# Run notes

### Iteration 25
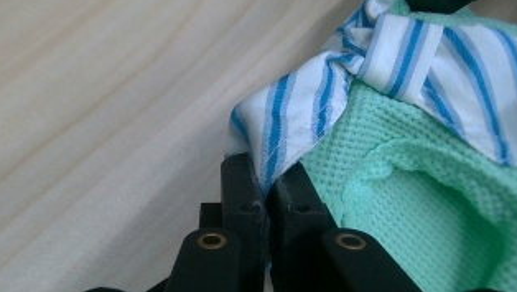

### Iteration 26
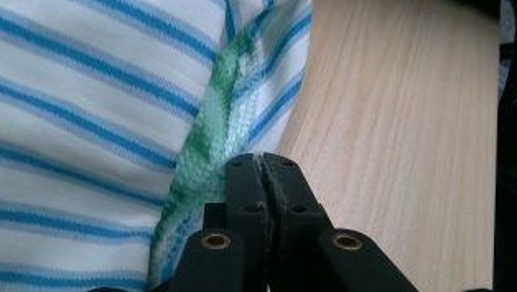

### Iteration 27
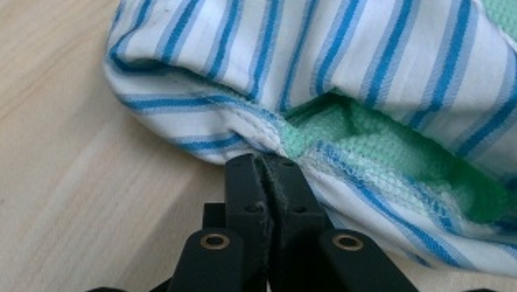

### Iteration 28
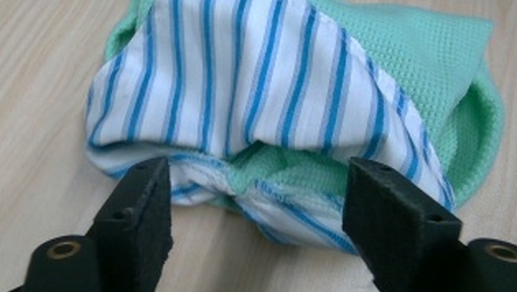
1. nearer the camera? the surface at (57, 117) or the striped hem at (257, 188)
The striped hem at (257, 188)
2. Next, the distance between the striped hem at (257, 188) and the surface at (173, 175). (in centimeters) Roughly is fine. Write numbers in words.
Three centimetres
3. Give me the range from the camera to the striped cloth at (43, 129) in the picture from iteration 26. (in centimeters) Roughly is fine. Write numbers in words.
Nine centimetres
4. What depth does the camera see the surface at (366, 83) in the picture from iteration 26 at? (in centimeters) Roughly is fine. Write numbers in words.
Sixteen centimetres
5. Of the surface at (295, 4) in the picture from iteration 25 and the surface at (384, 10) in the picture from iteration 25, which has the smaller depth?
The surface at (384, 10) in the picture from iteration 25
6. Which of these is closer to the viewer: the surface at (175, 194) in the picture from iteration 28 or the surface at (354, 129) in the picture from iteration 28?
The surface at (354, 129) in the picture from iteration 28
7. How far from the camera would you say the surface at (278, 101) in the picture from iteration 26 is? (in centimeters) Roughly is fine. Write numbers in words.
Twelve centimetres
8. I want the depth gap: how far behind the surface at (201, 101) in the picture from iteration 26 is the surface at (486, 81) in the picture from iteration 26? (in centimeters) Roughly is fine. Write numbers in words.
Nine centimetres
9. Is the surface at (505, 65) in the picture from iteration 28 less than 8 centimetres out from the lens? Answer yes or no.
No
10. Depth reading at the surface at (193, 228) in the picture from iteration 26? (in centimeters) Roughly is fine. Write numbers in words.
Ten centimetres
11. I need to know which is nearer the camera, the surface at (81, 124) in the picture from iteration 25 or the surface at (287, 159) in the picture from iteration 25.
The surface at (287, 159) in the picture from iteration 25
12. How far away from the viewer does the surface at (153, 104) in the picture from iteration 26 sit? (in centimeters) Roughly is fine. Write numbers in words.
Ten centimetres
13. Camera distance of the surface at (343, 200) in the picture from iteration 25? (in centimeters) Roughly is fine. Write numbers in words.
Eleven centimetres
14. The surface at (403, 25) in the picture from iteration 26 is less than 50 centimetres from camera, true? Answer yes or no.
Yes
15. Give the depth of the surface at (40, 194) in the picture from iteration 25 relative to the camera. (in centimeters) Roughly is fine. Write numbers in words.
Twelve centimetres
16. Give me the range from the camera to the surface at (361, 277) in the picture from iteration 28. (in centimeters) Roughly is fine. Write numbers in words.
Fourteen centimetres
